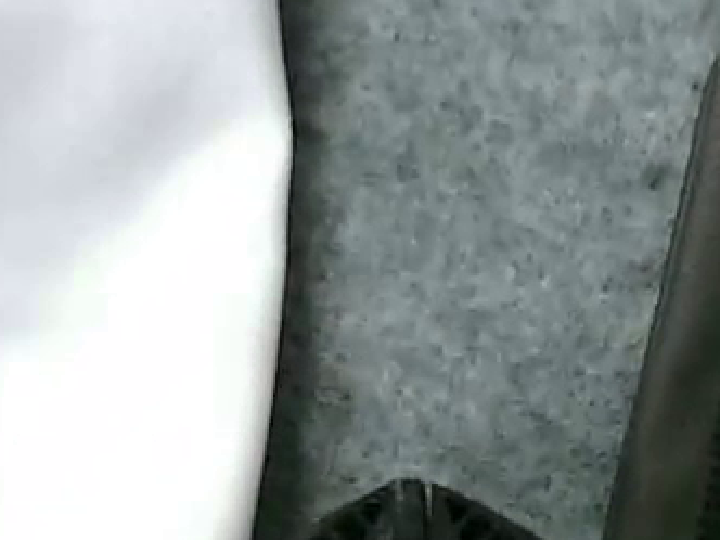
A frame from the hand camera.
Prompt: In this picture, how far from the camera is the white shirt at (14, 168)? Roughly is fine.
Response: In camera coordinates, the white shirt at (14, 168) has a depth of 12 cm.

Prompt: For this image, determine the depth of the spot at (382, 116). Roughly is fine.
Response: Looking through the camera, the spot at (382, 116) is about 14 cm away.

Prompt: Please verify whether the lens is less than 20 cm from the spot at (512, 376). (yes/no)
Response: yes

Prompt: Please verify whether the lens is less than 20 cm from the spot at (374, 313). (yes/no)
Response: yes

